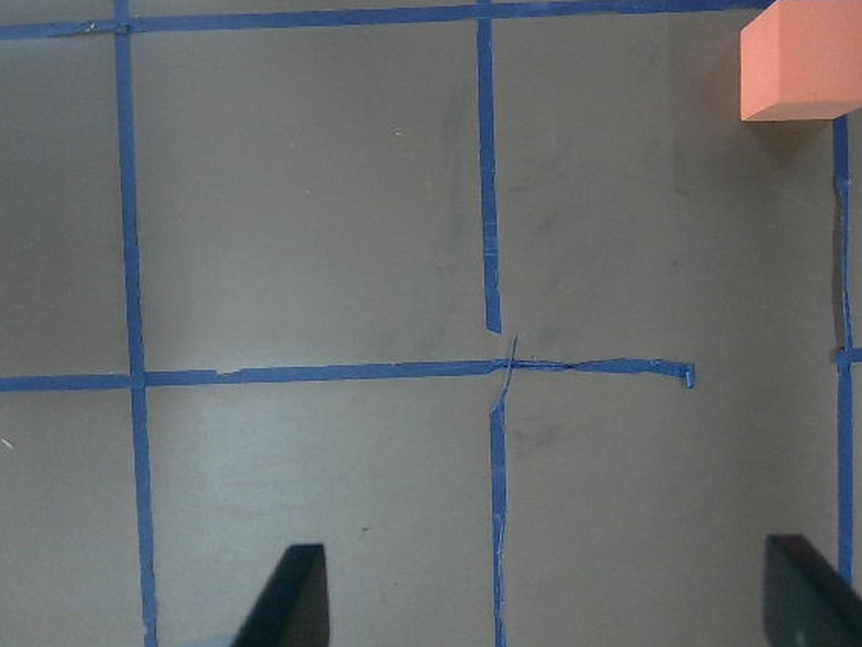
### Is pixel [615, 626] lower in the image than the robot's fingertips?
yes

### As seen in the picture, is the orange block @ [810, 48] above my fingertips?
yes

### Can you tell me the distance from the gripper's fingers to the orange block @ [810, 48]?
about 37.8 cm

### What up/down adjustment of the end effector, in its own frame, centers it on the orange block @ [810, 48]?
up by 17.7 cm

